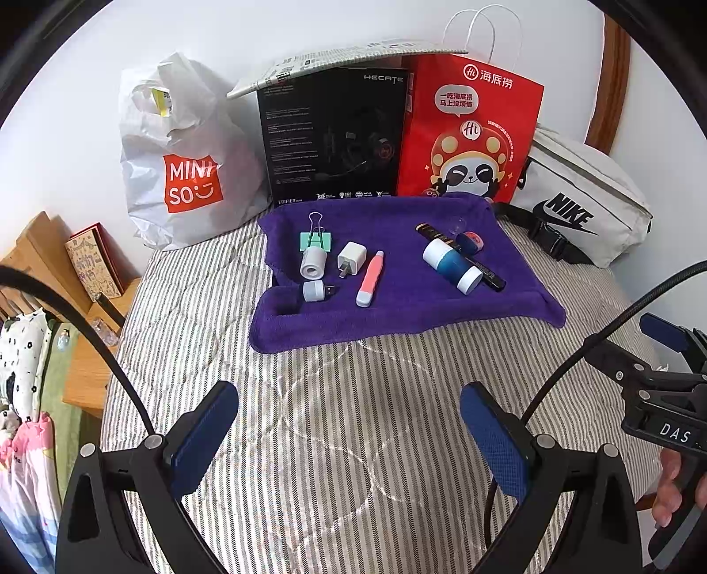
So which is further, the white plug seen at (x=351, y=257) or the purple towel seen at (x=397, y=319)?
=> the white plug
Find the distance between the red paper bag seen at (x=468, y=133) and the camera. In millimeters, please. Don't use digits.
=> three hundred twenty-six millimetres
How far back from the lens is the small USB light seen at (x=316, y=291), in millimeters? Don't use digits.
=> two hundred ninety-seven millimetres
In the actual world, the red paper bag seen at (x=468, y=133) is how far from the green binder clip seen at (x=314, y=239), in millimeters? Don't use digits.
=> two hundred ninety-two millimetres
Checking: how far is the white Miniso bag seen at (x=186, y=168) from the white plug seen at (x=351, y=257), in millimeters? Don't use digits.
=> two hundred fifty millimetres
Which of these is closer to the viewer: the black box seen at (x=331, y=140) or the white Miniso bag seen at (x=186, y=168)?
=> the white Miniso bag
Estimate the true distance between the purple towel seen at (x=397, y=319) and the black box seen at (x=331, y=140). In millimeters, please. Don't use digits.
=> two hundred seventy-seven millimetres
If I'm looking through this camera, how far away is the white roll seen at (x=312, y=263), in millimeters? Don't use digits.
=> three hundred twelve millimetres
